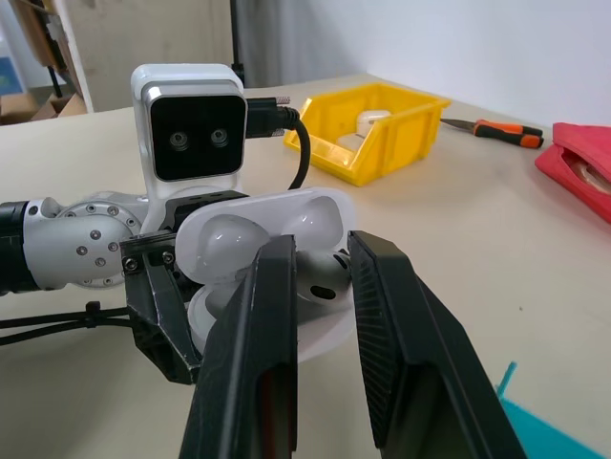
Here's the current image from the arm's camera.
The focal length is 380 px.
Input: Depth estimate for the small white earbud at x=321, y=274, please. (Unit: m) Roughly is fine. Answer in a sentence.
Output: The camera is separated from the small white earbud at x=321, y=274 by 0.11 m.
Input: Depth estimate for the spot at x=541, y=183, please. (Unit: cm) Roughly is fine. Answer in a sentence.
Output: The depth of the spot at x=541, y=183 is 47 cm.
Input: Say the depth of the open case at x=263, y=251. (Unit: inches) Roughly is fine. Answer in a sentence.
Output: In camera coordinates, the open case at x=263, y=251 has a depth of 3 in.
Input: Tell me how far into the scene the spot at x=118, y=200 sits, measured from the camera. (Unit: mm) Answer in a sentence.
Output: The z-distance from the camera to the spot at x=118, y=200 is 231 mm.
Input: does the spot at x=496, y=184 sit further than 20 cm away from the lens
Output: yes
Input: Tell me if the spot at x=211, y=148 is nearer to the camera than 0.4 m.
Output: yes
